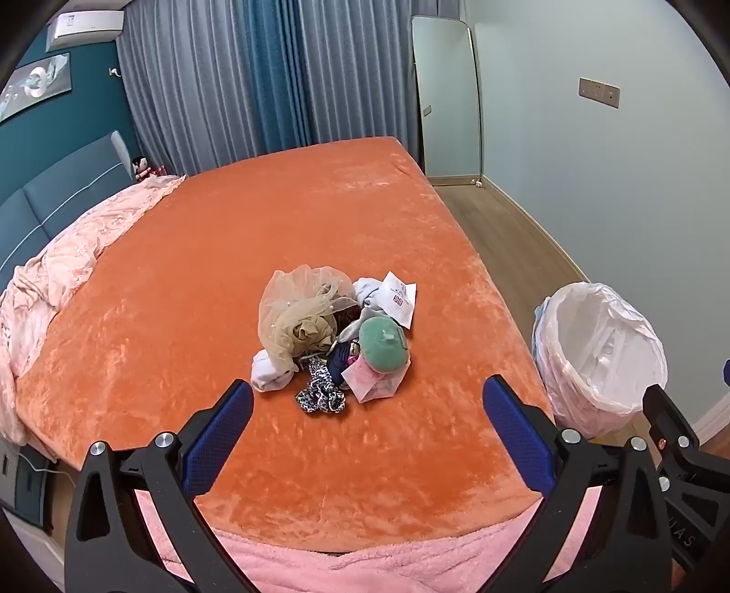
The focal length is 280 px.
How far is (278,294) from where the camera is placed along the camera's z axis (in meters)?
0.393

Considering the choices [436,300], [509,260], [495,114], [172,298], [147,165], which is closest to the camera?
[436,300]

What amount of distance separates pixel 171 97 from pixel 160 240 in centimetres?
168.1

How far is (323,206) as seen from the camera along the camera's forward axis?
2.549ft

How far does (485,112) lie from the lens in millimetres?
1659

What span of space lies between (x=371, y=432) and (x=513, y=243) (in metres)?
1.442

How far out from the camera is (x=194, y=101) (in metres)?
1.476

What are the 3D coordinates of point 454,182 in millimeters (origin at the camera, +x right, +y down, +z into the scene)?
(716, -928, 2069)

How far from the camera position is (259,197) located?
0.923 m

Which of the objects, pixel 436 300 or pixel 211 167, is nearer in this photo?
pixel 436 300

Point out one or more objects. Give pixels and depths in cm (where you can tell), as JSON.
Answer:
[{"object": "orange bed", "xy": [283, 219], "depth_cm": 75.2}, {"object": "pink quilt", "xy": [69, 256]}]

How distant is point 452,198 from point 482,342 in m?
1.741

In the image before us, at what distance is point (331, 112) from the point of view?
67.76 inches

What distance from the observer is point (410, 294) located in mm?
465

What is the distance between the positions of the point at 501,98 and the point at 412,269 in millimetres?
1753

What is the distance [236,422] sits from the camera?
0.308 ft

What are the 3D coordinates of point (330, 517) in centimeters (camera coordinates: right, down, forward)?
(-3.9, 23.6, 23.2)

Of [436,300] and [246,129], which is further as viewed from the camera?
[246,129]
